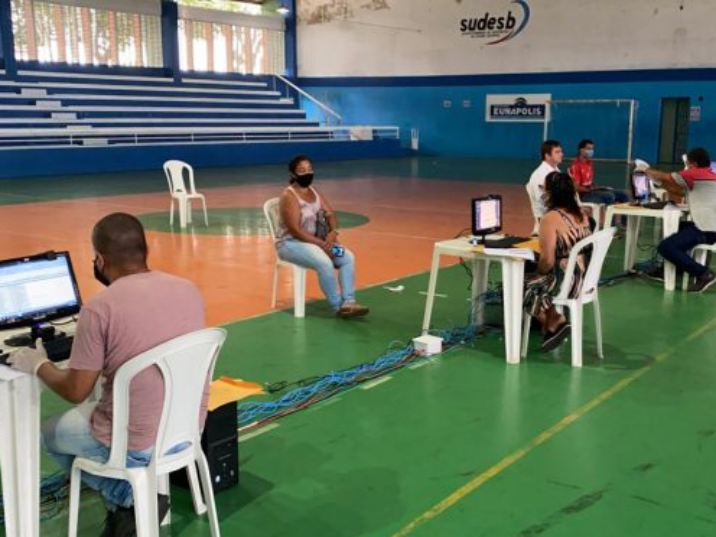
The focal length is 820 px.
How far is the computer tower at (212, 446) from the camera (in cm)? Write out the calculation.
Edge pixels: (217, 407), (216, 493)
True span ≈ 38.1 cm
Apparent span = √((217 − 216)² + (493 − 407)²) = 86 px
Distance = focal length × true span / apparent span = 820 × 38.1 / 86 = 363.3 cm
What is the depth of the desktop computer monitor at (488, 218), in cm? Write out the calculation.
Edge pixels: (486, 195), (486, 235)
True span ≈ 30.6 cm
Apparent span = 235 − 195 = 40 px
Distance = focal length × true span / apparent span = 820 × 30.6 / 40 = 627.3 cm
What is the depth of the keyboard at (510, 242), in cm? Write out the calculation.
Edge pixels: (483, 240), (530, 240)
True span ≈ 33.3 cm
Apparent span = 530 − 483 = 47 px
Distance = focal length × true span / apparent span = 820 × 33.3 / 47 = 581.0 cm
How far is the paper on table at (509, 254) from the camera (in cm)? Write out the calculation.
Edge pixels: (484, 253), (535, 253)
True span ≈ 33.7 cm
Apparent span = 535 − 484 = 51 px
Distance = focal length × true span / apparent span = 820 × 33.7 / 51 = 541.8 cm
